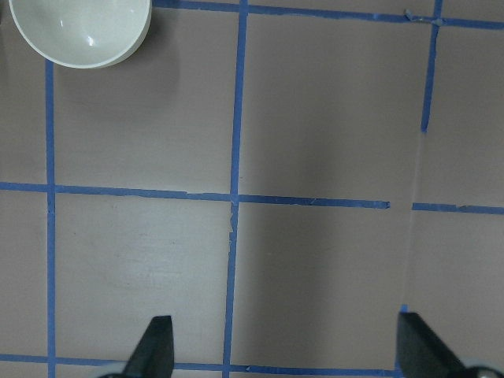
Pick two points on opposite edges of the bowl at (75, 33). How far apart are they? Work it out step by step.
True span ≈ 13.2 cm
Edge pixels: (21, 34), (146, 34)
Apparent span = 146 - 21 = 125 px
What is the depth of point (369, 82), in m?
0.470
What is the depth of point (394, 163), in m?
0.482
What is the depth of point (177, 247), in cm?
49.0
